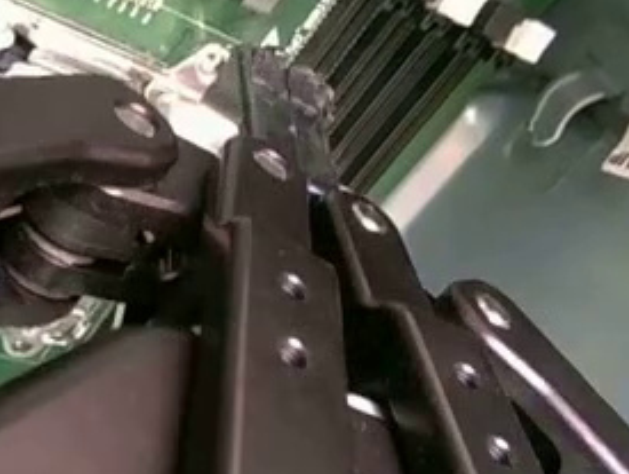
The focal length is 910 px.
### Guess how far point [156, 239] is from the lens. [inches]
around 4.5 inches

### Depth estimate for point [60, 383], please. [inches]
around 3.0 inches

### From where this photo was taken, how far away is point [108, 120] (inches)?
around 4.3 inches

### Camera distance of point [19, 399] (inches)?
around 2.8 inches

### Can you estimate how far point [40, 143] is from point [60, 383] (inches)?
around 1.3 inches

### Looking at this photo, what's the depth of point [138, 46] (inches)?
around 7.2 inches

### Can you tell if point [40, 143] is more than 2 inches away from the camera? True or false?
true

